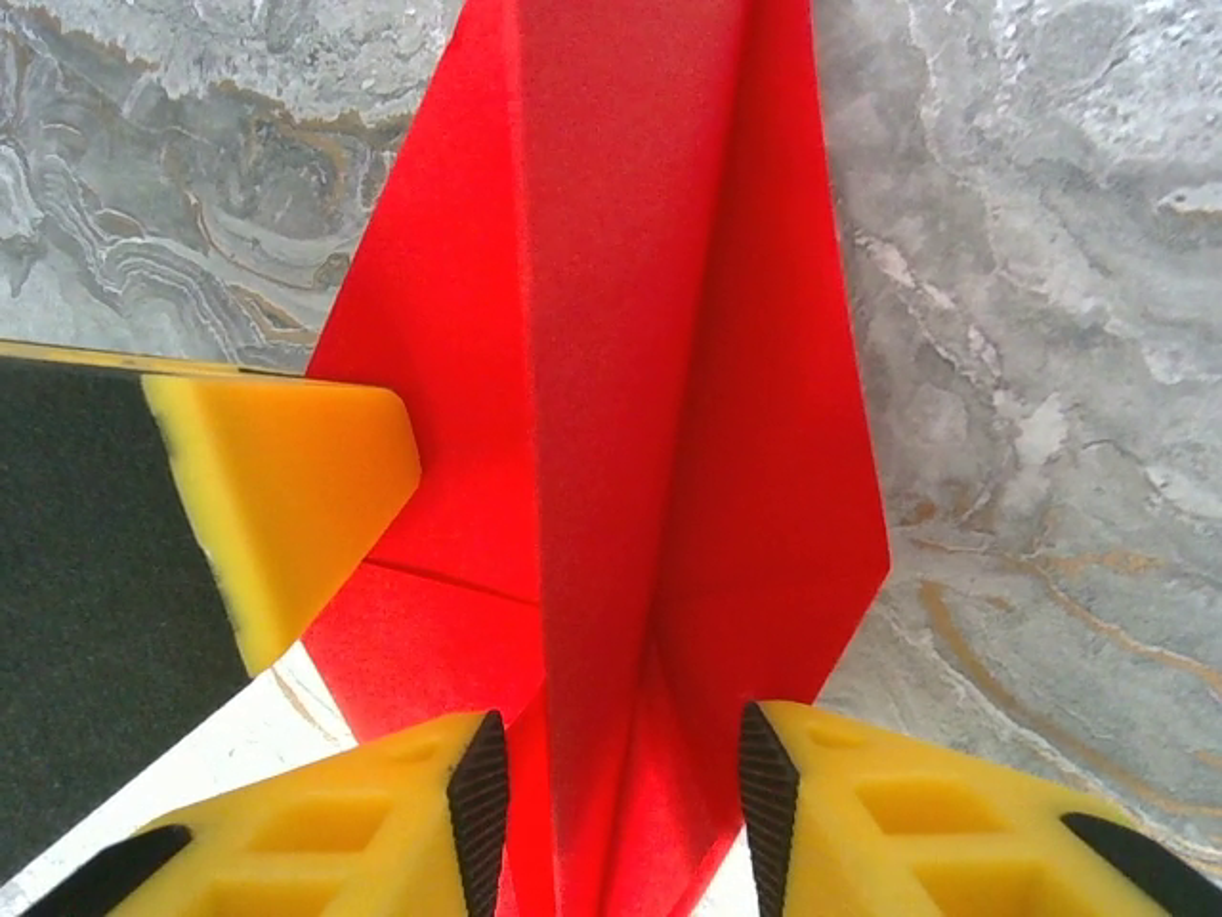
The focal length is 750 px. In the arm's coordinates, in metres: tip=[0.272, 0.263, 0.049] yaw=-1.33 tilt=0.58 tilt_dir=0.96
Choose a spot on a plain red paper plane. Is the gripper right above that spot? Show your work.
Plain red paper plane: pixel (592, 291)
Spot straight below the gripper: (678, 689)
Gap right in the picture ≈ -0.001 m
Gap up in the picture ≈ 0.056 m
Picture right, in the arm's axes = (cos(yaw), sin(yaw)) = (cos(-1.33), sin(-1.33)) = (0.238, -0.971)
Picture up, in the arm's axes = (-sin(yaw), cos(yaw)) = (0.971, 0.238)
Move = gap right * picture right + gap up * picture up = -0.001 * (0.238, -0.971) + 0.056 * (0.971, 0.238) = (0.054, 0.014) m
New position = tip + move = (0.272, 0.263) + (0.054, 0.014) = (0.326, 0.277) m
Distance to move = sqrt(0.054^2 + 0.014^2) = 0.056 m
Lined up (within 0.02 m)? 0.056 >= 0.02, so no
